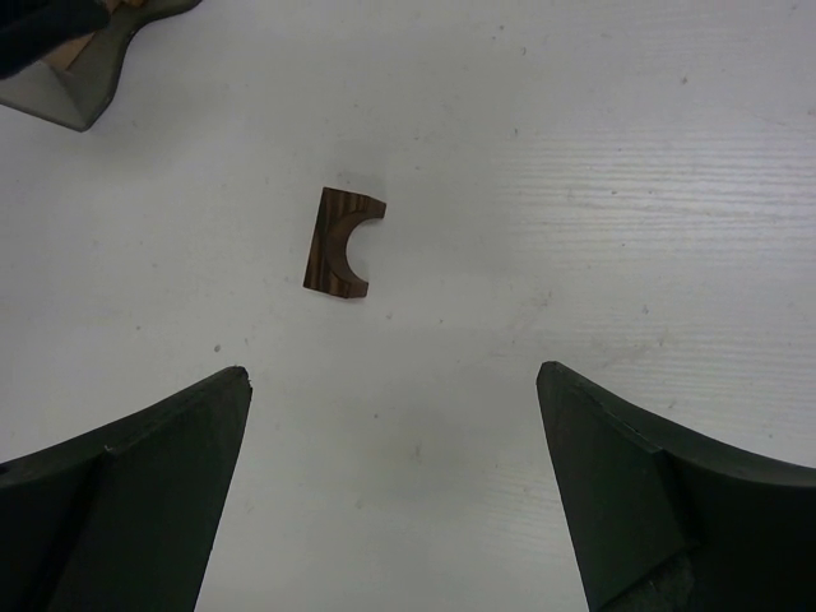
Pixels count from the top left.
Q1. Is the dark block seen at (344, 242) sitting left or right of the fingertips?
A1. left

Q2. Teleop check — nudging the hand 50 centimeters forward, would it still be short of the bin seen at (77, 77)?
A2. No.

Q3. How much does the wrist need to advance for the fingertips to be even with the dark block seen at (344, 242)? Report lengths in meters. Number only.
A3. 0.151

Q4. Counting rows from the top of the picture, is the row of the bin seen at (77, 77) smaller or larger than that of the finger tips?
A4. Smaller.

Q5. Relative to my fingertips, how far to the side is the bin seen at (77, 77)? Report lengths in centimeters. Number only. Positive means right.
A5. -24.0

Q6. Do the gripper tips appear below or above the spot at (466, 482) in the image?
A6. Above.

